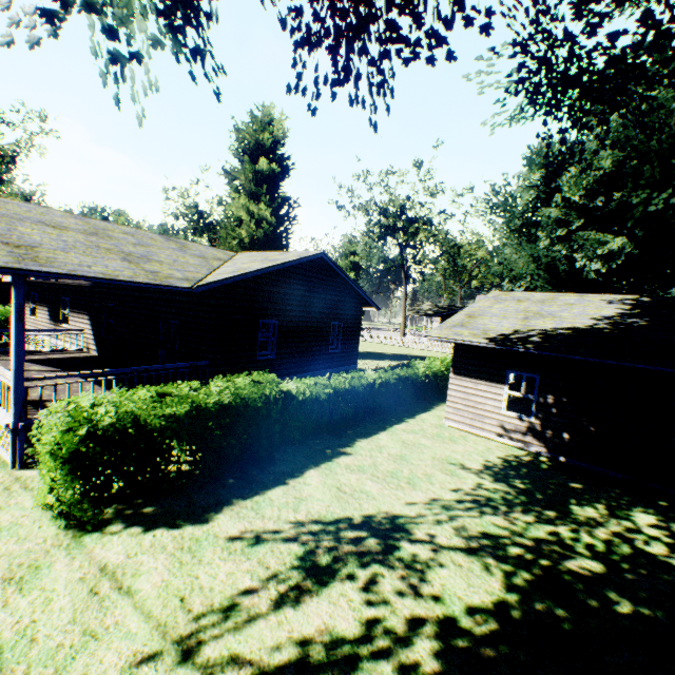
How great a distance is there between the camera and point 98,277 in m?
7.97

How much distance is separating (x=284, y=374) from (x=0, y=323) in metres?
21.1

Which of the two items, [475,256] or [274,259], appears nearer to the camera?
[274,259]

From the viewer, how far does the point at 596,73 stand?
873cm

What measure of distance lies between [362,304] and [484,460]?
11358 millimetres

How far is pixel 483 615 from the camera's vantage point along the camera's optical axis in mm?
4941

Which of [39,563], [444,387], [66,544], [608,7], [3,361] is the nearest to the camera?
[39,563]

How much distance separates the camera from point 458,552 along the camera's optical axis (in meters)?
6.24

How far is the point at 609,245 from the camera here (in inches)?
760

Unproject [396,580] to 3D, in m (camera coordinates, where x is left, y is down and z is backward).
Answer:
(-0.94, 3.92, -5.44)

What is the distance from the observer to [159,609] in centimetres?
458

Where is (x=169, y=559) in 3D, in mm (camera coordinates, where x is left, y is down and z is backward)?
(2716, 3585, -5449)

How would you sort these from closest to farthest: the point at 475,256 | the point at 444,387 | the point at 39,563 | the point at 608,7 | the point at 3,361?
the point at 39,563 < the point at 608,7 < the point at 3,361 < the point at 444,387 < the point at 475,256

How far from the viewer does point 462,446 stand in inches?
453

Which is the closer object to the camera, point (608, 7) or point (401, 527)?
point (401, 527)

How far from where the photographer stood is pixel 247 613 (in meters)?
4.63

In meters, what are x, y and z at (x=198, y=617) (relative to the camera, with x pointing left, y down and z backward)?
(1.85, 3.74, -4.51)

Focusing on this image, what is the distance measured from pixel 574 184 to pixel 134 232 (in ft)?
75.8

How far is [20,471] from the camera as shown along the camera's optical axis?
24.8ft

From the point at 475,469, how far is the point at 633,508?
3.66 meters

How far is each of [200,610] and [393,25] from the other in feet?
32.6

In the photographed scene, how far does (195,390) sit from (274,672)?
571 centimetres
